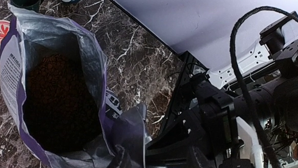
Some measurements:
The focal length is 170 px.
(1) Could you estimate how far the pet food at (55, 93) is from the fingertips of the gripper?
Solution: 9.3 inches
